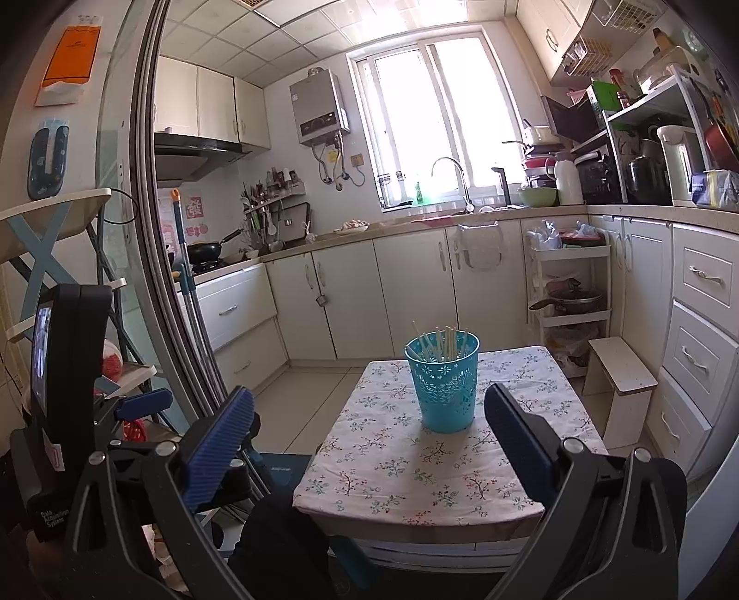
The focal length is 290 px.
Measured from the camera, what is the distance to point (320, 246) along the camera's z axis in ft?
4.928

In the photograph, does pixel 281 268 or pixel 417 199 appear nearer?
pixel 281 268

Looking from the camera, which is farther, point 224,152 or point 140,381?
point 224,152

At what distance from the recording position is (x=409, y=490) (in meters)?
0.357

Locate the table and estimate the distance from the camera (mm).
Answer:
(397,466), 415 mm

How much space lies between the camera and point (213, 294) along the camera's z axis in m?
1.236

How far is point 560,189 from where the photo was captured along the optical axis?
1.083m

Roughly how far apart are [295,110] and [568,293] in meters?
2.036

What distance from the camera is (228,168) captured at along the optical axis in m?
1.956

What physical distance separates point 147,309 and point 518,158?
2011 mm

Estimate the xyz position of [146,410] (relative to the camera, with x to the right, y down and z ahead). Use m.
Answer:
(-0.179, 0.080, 0.165)

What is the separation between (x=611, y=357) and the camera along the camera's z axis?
2.382 feet

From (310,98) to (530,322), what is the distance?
6.531ft

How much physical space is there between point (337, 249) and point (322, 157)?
87.2cm

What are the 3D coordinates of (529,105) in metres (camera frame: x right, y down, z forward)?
(1.045, -1.344, 1.275)

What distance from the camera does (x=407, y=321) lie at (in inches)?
58.57

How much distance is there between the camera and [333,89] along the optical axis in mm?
1495

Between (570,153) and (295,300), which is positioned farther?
(295,300)
